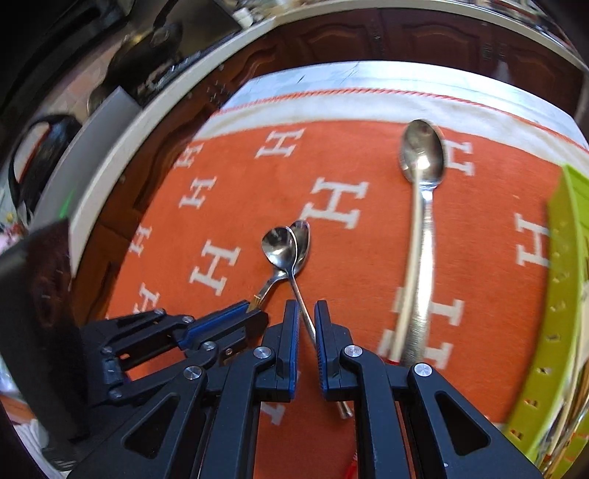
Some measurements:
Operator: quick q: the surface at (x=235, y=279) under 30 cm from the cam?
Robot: Yes.
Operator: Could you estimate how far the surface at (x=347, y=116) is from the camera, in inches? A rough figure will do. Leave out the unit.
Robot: 9
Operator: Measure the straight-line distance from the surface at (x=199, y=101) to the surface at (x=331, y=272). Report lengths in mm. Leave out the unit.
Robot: 521
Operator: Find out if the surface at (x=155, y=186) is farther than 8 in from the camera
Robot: Yes.
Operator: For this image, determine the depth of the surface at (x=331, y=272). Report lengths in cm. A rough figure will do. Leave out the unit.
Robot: 16
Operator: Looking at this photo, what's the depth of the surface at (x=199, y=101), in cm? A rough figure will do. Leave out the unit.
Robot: 41
